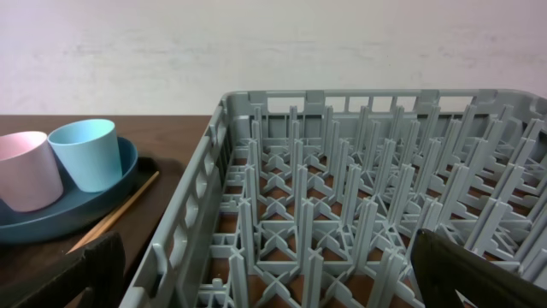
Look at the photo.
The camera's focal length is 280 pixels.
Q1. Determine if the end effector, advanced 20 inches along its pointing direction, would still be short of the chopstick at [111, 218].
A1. No.

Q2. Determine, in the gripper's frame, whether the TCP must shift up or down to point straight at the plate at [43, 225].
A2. For pointing at the plate at [43, 225], the required vertical shift in the end effector's frame is down.

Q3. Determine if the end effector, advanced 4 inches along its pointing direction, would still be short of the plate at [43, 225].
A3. Yes.

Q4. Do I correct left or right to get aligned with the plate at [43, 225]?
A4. Hmm, left.

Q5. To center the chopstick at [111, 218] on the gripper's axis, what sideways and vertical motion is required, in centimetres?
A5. To line the gripper up with the chopstick at [111, 218] in its own frame, it should move 19.5 centimetres left and 14.0 centimetres down.

